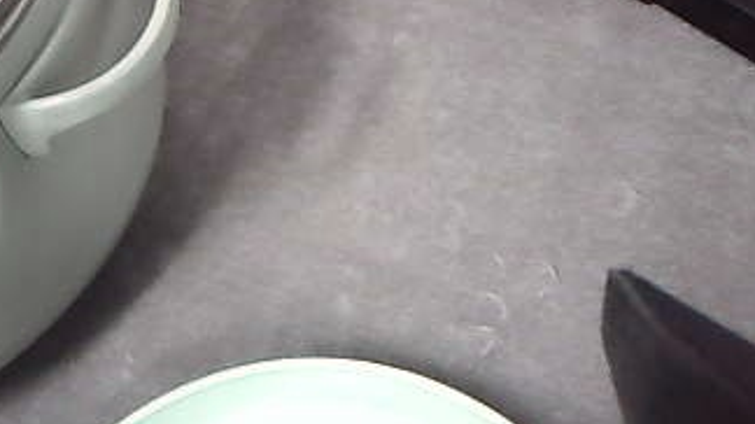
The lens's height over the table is 34.5cm.
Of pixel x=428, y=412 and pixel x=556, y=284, pixel x=556, y=284 is lower.
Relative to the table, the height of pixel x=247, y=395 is 2.2cm.
